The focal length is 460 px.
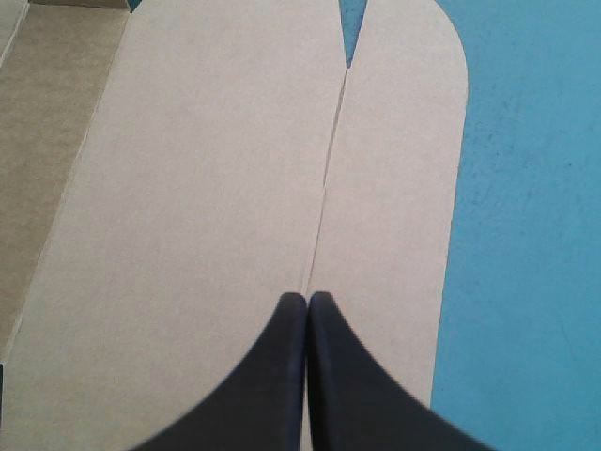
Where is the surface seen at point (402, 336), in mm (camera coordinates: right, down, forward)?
(72, 94, 327)

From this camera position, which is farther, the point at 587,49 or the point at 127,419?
the point at 587,49

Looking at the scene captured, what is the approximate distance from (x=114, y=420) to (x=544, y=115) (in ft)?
1.287

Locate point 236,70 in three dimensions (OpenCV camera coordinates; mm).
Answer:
(-52, -108, 380)

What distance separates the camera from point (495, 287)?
0.344 meters

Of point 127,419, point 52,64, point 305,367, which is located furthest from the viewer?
point 52,64

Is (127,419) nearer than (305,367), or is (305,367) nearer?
(305,367)

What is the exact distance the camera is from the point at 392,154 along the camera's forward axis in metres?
0.364

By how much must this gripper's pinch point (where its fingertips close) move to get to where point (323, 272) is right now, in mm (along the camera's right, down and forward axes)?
(16, 18, 211)

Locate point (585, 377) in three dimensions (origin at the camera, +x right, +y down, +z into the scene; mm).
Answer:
(201, 122, 329)

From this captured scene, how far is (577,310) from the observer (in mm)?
341

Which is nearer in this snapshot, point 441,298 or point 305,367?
point 305,367

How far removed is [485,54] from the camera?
39.8 centimetres

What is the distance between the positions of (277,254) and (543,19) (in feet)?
1.021

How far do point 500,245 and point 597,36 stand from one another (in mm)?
215

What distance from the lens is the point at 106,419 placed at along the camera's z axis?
11.83 inches

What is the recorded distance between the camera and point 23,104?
0.369 meters

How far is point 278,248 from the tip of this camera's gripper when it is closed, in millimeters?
215

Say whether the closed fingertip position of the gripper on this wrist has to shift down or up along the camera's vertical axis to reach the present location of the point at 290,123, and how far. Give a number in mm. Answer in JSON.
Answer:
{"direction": "up", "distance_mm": 95}

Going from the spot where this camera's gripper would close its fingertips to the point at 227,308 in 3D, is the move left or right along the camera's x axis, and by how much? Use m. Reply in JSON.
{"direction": "left", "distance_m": 0.051}

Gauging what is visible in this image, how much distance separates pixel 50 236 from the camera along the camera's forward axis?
0.339 m

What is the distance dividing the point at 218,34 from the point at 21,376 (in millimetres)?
292

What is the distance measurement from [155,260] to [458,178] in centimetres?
23.8

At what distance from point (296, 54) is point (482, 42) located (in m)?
0.160

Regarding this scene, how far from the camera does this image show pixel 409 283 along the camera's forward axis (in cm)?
33.7

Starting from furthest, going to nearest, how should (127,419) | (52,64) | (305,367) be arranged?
(52,64) > (127,419) > (305,367)

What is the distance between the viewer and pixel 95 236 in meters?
0.338
